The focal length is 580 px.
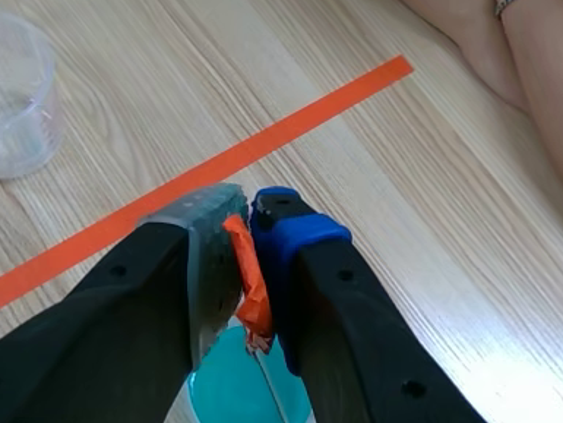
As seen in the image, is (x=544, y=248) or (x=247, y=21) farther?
(x=247, y=21)

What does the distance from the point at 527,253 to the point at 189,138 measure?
0.942 ft

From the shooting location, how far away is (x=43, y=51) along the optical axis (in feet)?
1.231

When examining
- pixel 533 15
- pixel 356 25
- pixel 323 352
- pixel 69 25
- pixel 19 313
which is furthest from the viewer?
pixel 356 25

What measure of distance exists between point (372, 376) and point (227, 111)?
1.364ft

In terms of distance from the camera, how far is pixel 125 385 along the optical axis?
0.085m

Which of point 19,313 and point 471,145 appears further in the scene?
point 471,145

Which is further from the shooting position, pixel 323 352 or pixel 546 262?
pixel 546 262

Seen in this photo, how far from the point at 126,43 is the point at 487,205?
33.0 cm

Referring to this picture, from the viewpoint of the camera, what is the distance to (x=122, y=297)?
0.273ft

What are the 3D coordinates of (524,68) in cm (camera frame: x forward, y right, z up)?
(46.7, 20.4, 12.0)

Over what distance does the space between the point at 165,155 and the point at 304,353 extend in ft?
1.199

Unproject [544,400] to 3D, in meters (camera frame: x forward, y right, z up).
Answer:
(0.419, 0.196, -0.140)

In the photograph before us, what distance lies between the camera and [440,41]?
51.6 centimetres

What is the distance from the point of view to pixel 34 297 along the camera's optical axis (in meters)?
0.401

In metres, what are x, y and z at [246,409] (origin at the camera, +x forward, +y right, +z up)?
(0.373, -0.022, -0.127)

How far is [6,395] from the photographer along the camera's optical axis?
2.52 inches

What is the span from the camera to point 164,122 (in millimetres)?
459

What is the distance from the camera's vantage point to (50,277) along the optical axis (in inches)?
16.02

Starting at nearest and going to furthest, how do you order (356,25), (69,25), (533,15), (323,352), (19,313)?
(323,352), (19,313), (533,15), (69,25), (356,25)

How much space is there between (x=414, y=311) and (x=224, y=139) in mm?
199

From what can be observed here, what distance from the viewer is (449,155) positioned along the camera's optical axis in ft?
1.567

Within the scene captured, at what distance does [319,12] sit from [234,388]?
33.2cm
